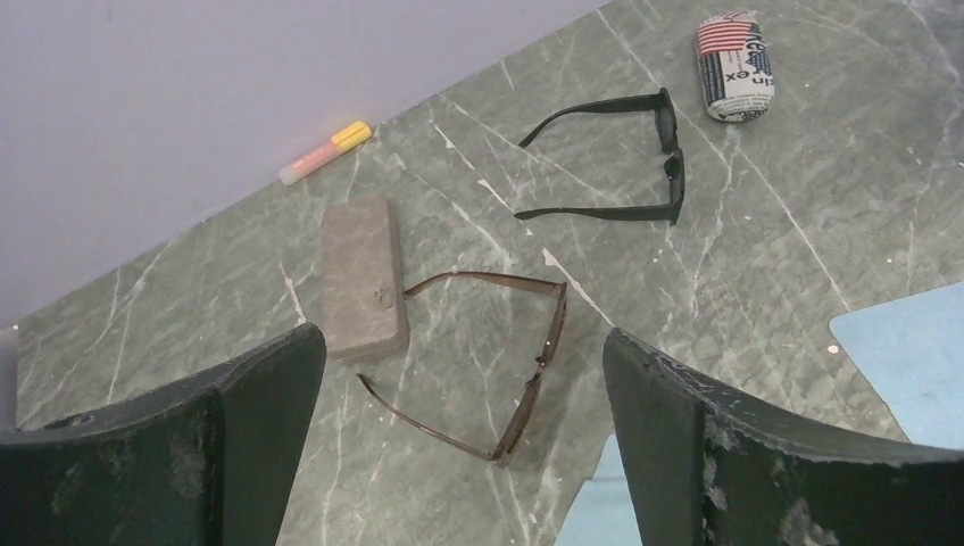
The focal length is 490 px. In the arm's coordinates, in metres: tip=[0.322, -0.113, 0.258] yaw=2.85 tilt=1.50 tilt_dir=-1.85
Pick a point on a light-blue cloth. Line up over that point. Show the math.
Light-blue cloth: pixel (898, 336)
Going straight down, the gripper lands at: (527, 495)
Gap right in the image: about 0.280 m
Gap up in the image: about 0.102 m
Image right, in the arm's axes = (cos(yaw), sin(yaw)) = (cos(2.85), sin(2.85)) = (-0.958, 0.287)
Image up, in the arm's axes = (-sin(yaw), cos(yaw)) = (-0.287, -0.958)
Move = gap right * image right + gap up * image up = 0.280 * (-0.958, 0.287) + 0.102 * (-0.287, -0.958) = (-0.298, -0.017) m
New position = tip + move = (0.322, -0.113) + (-0.298, -0.017) = (0.024, -0.130) m
Distance to move = sqrt((-0.298)^2 + (-0.017)^2) = 0.298 m
Lined up already (within 0.02 m)? 0.298 >= 0.02, so no
